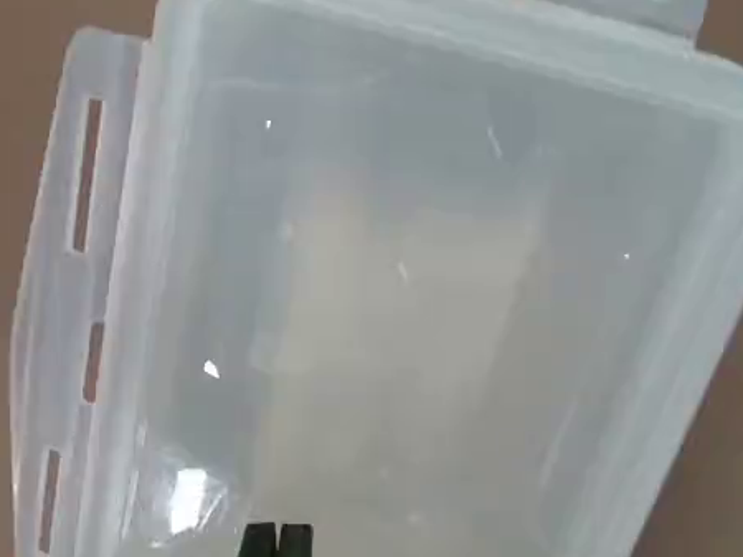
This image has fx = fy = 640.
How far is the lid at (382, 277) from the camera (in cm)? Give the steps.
True span ≈ 28.4 cm
Endpoints: (31, 236), (734, 319)
Span in pixels = √((734 - 31)² + (319 - 236)²) = 708 px
Depth = focal length × true span / span in pixels = 640 × 28.4 / 708 = 25.7 cm
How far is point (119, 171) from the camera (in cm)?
26.6
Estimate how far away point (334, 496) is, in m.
0.272
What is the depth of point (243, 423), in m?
0.262
